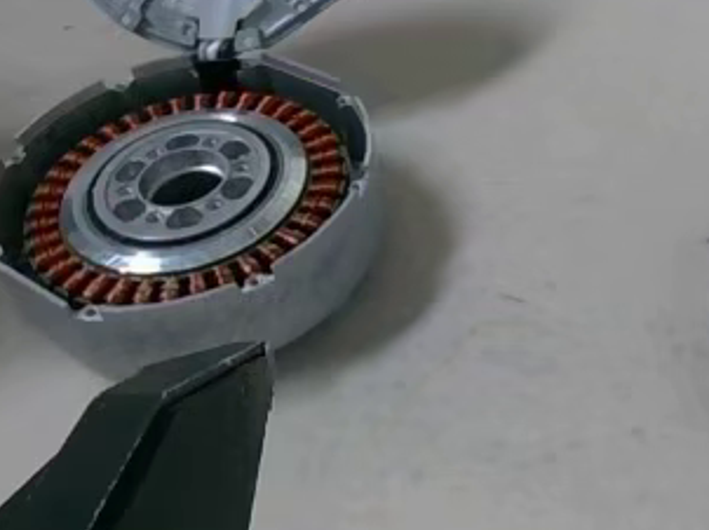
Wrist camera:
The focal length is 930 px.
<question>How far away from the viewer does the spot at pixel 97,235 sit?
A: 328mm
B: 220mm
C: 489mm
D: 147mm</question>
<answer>B</answer>
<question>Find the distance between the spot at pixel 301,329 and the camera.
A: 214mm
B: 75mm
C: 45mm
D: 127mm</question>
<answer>A</answer>
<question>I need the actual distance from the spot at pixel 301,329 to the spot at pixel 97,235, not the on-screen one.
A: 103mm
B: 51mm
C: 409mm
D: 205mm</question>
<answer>B</answer>
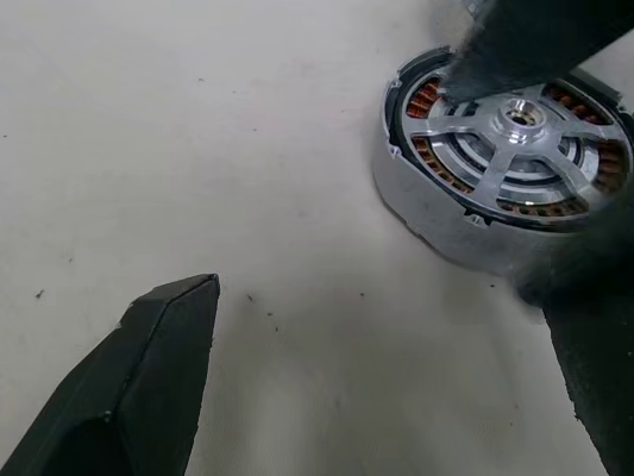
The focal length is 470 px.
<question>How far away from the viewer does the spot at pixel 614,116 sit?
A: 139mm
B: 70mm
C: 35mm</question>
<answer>A</answer>
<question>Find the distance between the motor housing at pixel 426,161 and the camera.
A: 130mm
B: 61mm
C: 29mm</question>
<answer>A</answer>
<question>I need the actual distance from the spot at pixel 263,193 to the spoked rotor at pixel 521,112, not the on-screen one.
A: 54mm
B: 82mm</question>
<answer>B</answer>
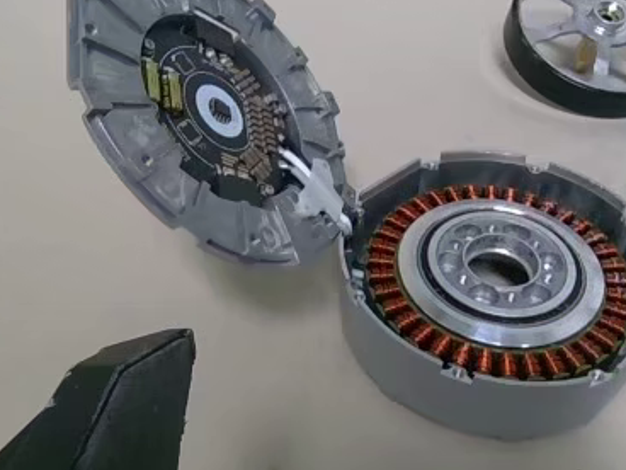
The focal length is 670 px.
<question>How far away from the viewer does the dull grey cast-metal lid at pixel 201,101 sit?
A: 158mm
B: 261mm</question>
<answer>A</answer>
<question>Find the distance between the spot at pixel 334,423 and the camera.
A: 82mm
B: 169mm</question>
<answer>B</answer>
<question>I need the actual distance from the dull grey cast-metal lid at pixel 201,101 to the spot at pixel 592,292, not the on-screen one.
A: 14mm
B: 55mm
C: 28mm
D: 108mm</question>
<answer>D</answer>
